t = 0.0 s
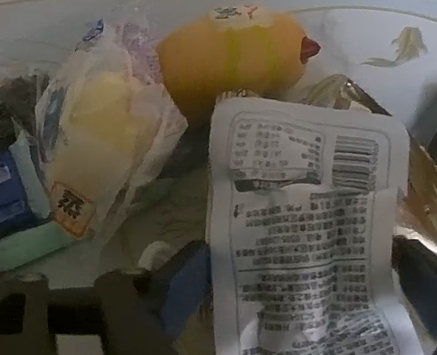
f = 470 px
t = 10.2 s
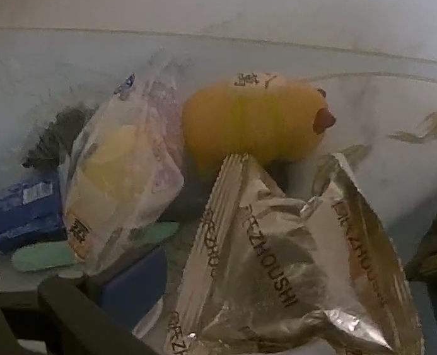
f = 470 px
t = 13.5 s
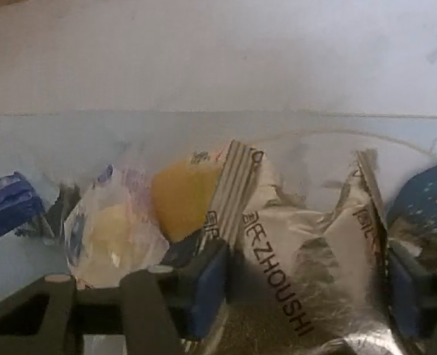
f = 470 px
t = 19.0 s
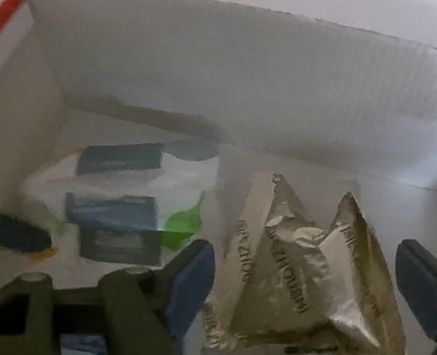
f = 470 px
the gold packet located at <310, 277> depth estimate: 20.4cm.
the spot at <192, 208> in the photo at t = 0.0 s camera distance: 20.4cm.
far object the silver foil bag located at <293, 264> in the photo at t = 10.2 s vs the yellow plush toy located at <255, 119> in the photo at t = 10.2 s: The yellow plush toy.
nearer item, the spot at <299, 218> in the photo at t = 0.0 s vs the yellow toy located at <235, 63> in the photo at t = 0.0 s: The spot at <299, 218> in the photo at t = 0.0 s.
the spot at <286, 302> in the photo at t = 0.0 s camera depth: 14.6cm.
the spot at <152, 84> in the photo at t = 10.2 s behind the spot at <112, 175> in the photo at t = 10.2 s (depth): 3.3cm.
